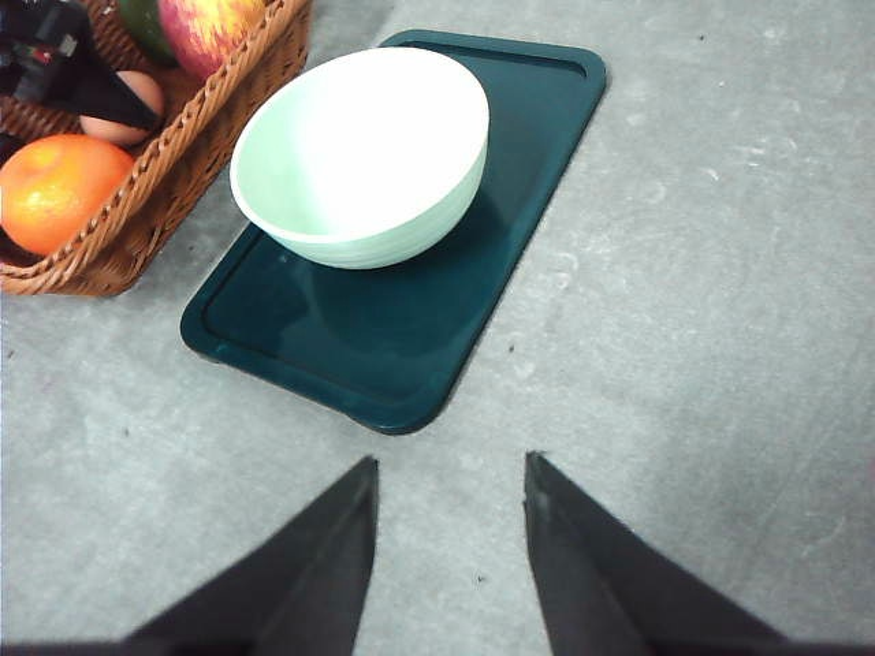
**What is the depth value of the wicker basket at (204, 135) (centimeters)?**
38.0

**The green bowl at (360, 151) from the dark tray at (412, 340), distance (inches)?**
5.0

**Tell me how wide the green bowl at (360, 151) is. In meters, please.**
0.131

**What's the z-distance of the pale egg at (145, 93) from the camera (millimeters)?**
404

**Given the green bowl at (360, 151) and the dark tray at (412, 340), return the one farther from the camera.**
green bowl

